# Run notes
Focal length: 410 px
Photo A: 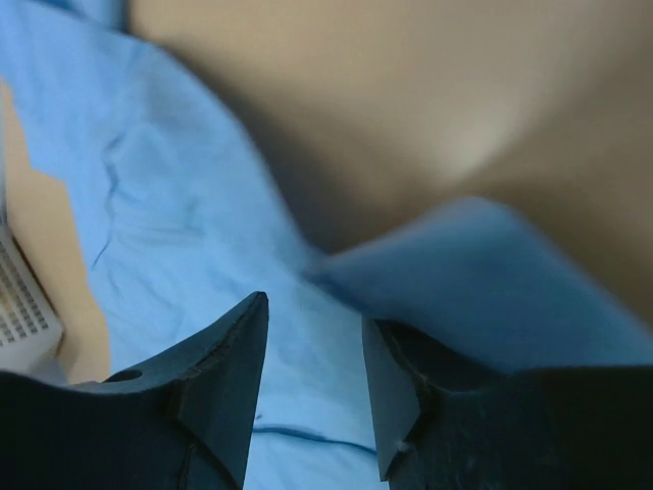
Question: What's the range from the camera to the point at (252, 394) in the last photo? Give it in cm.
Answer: 11.6

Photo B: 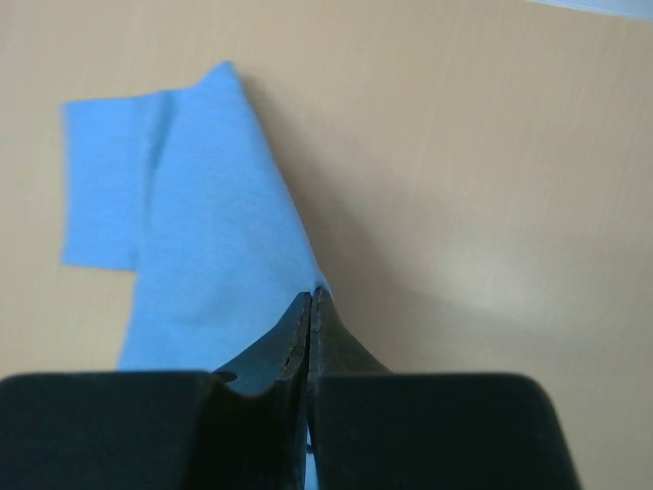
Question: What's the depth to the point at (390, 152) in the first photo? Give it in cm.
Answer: 13.7

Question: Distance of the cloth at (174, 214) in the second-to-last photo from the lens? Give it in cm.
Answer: 20.6

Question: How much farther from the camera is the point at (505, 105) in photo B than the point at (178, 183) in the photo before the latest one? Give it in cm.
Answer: 3.0

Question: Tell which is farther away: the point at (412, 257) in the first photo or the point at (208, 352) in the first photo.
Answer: point at (412, 257) in the first photo

